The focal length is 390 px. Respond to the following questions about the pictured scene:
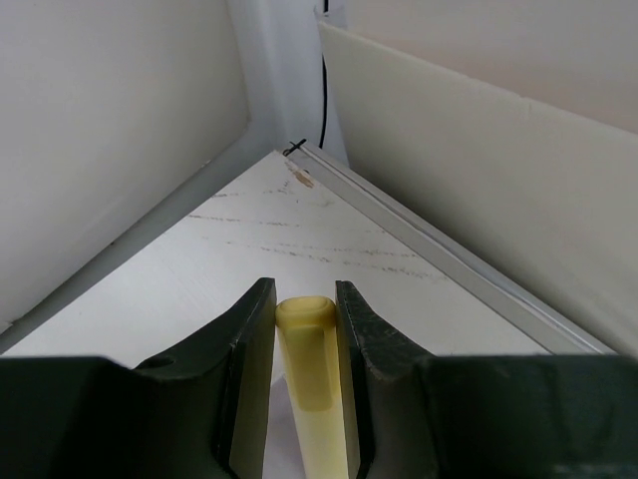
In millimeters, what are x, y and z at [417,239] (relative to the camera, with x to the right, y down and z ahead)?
(101, -5, 412)

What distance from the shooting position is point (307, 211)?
423 millimetres

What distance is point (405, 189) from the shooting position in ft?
1.51

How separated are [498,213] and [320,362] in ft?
0.93

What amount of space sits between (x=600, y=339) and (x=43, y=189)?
540 mm

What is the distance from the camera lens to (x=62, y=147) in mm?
357

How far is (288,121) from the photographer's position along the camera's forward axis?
60.9 cm

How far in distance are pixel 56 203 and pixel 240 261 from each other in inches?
7.52

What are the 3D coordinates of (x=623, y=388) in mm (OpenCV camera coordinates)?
(25, 12, 32)

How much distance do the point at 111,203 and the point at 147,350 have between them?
184mm

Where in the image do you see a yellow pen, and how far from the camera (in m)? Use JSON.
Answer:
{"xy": [311, 383], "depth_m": 0.141}

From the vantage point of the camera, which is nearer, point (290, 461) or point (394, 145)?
point (290, 461)

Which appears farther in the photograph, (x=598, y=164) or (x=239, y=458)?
(x=598, y=164)

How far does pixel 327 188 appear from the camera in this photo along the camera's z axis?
1.434ft

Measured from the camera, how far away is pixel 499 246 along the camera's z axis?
38.4 centimetres

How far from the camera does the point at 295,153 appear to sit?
483 millimetres

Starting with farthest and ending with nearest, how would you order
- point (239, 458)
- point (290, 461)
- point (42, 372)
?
point (290, 461)
point (239, 458)
point (42, 372)

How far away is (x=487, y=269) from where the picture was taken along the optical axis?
39.8 centimetres
